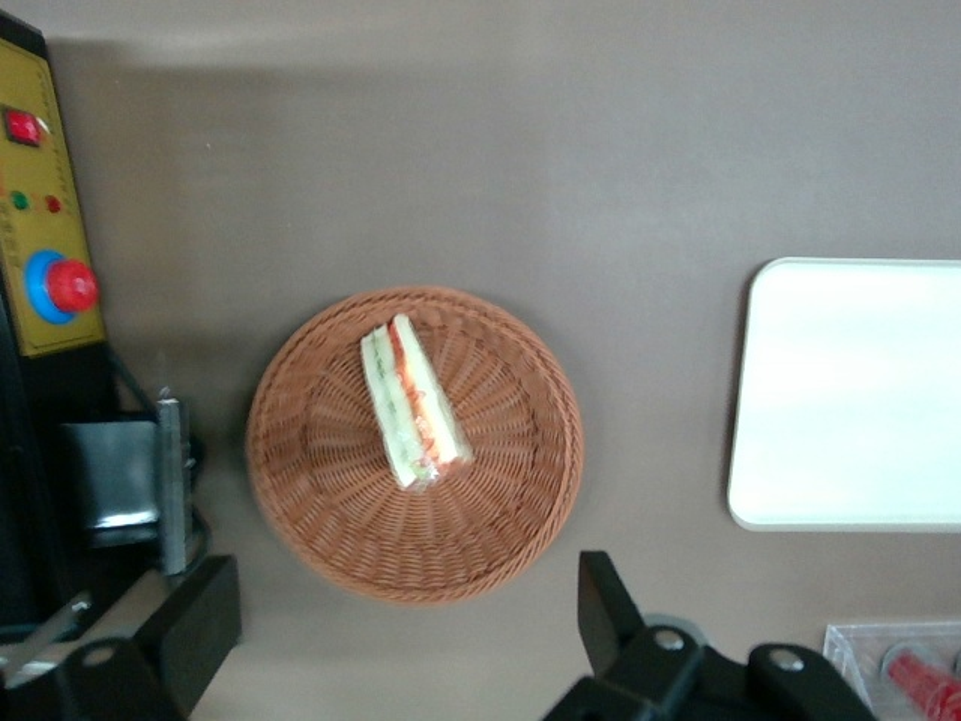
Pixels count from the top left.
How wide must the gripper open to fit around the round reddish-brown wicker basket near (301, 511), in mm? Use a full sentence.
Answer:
For the round reddish-brown wicker basket near (301, 511), the width is 295 mm.
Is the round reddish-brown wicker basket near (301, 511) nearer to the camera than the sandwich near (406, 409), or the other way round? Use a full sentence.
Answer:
Of the round reddish-brown wicker basket near (301, 511) and the sandwich near (406, 409), the one nearer the lens is the sandwich.
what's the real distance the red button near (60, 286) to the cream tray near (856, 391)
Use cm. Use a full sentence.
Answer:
The vector from the red button near (60, 286) to the cream tray near (856, 391) has a length of 70.8 cm.
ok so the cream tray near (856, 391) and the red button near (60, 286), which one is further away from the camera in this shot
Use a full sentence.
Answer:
Comparing the cream tray near (856, 391) with the red button near (60, 286), the object at greater depth is the cream tray.
